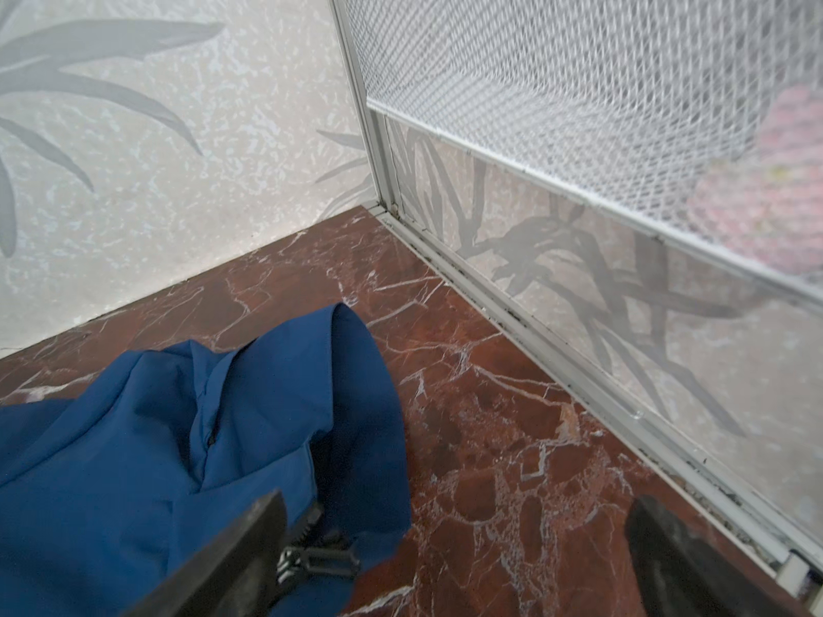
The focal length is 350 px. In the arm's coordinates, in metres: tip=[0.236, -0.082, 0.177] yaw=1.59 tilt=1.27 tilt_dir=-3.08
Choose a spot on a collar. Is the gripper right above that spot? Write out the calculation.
Collar: pixel (303, 385)
Where the gripper would land: (485, 614)
Offset right in the image ≈ -0.119 m
Offset up in the image ≈ 0.116 m
Image right, in the arm's axes = (cos(yaw), sin(yaw)) = (cos(1.59), sin(1.59)) = (-0.019, 1.000)
Image up, in the arm's axes = (-sin(yaw), cos(yaw)) = (-1.000, -0.019)
Move = offset right × image right + offset up × image up = -0.119 × (-0.019, 1.000) + 0.116 × (-1.000, -0.019) = (-0.114, -0.121) m
Target = tip + move = (0.236, -0.082) + (-0.114, -0.121) = (0.122, -0.203) m
Length of the move = √((-0.114)² + (-0.121)²) = 0.166 m
Lined up (within 0.02 m)? 0.166 ≥ 0.02, so no
